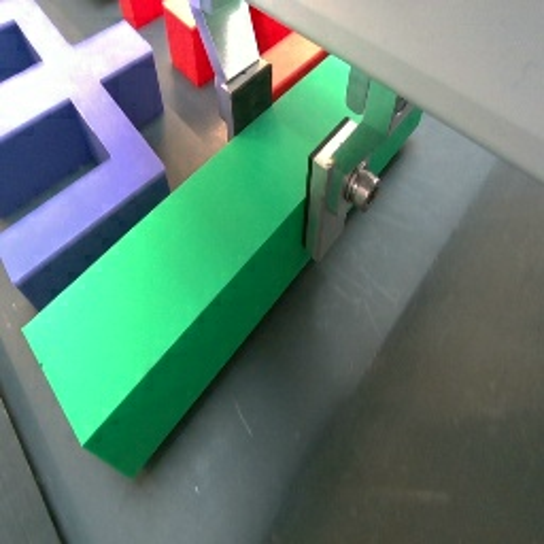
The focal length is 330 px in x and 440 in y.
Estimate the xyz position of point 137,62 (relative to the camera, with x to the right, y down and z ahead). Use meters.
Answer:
(-0.070, -0.085, 0.178)

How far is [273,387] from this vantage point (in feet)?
0.450

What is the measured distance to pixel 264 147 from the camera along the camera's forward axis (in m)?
0.150

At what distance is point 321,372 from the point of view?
5.51 inches

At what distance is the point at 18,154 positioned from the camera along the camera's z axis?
15.9 cm

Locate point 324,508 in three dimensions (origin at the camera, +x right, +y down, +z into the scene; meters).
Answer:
(0.018, 0.055, 0.101)

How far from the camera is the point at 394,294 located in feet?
0.512

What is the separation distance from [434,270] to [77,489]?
0.159m

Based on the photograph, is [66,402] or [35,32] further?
[35,32]

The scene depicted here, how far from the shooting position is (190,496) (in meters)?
0.120

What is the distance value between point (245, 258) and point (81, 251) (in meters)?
0.068

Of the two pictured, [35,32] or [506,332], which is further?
[35,32]

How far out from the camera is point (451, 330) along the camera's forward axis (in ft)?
0.389

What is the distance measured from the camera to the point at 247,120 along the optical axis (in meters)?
0.160

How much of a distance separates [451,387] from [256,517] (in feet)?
0.244

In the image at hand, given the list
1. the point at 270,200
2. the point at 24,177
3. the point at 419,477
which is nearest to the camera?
the point at 419,477

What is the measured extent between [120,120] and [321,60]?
11.3cm

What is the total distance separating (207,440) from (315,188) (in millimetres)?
85

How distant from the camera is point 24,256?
125mm

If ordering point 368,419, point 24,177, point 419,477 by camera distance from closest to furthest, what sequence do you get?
1. point 419,477
2. point 368,419
3. point 24,177

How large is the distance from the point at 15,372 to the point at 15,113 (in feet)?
0.303

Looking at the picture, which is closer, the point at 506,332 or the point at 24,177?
the point at 506,332

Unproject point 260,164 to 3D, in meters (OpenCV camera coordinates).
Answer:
(-0.002, -0.035, 0.145)
